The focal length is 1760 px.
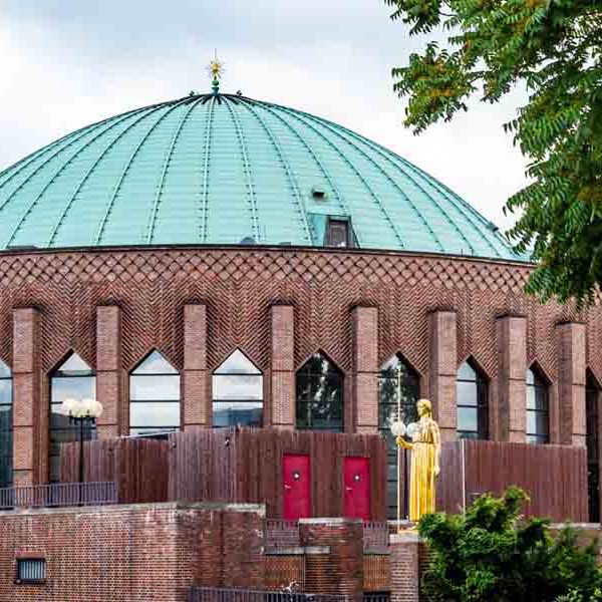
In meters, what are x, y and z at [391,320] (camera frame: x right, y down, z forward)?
(3.01, 0.65, 58.44)

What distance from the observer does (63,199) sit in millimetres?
63906

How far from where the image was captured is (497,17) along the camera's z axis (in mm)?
24594

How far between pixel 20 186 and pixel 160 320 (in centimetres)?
1185

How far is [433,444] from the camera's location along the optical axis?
40.2 meters

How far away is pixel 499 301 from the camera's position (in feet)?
197

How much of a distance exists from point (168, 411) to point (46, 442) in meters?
4.10

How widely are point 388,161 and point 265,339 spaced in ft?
48.9

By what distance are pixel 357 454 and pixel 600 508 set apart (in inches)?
603

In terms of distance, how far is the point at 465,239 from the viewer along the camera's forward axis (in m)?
64.9

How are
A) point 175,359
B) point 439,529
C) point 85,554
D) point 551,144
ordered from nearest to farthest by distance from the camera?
point 551,144 → point 439,529 → point 85,554 → point 175,359

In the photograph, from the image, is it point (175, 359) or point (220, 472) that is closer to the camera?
point (220, 472)

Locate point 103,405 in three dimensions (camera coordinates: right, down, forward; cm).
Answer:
(-628, 334, 5609)

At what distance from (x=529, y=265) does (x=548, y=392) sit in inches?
176

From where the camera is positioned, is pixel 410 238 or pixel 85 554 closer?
pixel 85 554

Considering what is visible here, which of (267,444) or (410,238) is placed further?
(410,238)

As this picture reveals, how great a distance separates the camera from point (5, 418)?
58.2m

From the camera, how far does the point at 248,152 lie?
65.9 m

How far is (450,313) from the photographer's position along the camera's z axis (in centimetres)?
5869

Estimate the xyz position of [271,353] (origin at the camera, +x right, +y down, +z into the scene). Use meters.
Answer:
(-0.96, 1.70, 56.91)

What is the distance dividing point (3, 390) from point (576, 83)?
36914 millimetres

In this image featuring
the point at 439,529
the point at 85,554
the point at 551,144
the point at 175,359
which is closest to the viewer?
the point at 551,144

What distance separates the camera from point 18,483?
5628cm
